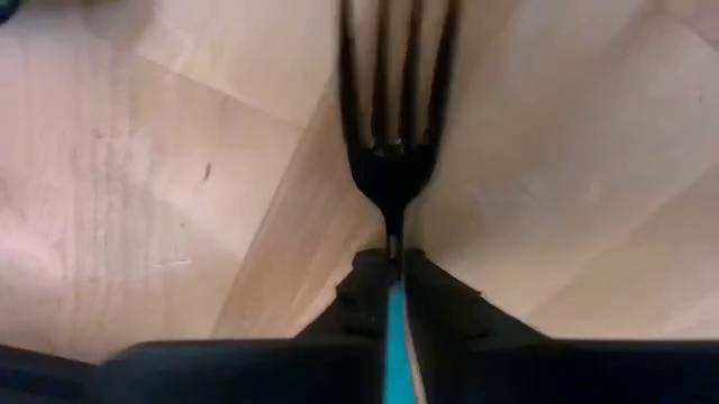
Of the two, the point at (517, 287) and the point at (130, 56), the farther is the point at (517, 287).
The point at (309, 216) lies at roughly 8.3 centimeters from the camera.
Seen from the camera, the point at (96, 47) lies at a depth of 6.2 centimeters.
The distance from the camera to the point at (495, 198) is 8.0 centimeters.
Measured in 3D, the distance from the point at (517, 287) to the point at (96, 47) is 10.6 centimeters.
